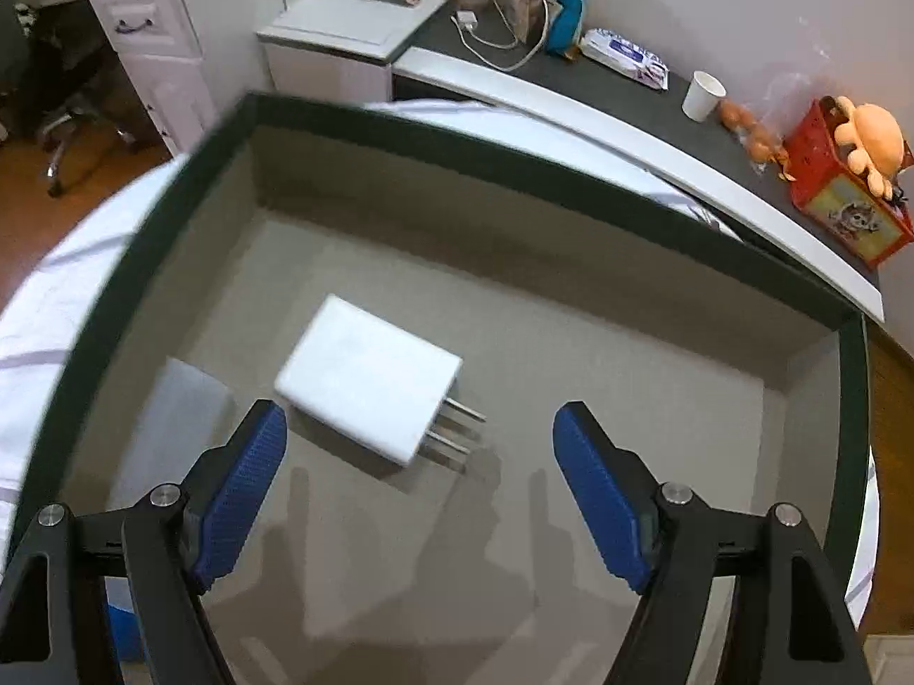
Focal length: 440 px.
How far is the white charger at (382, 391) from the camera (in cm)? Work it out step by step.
True span ≈ 3.9 cm
Edge pixels: (356, 444), (412, 334)
Span in pixels = √((412 − 356)² + (444 − 334)²) = 123 px
Depth = focal length × true span ÷ span in pixels = 440 × 3.9 ÷ 123 = 14.0 cm
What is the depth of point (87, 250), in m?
0.180
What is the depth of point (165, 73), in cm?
67.7
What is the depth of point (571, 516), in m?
0.136
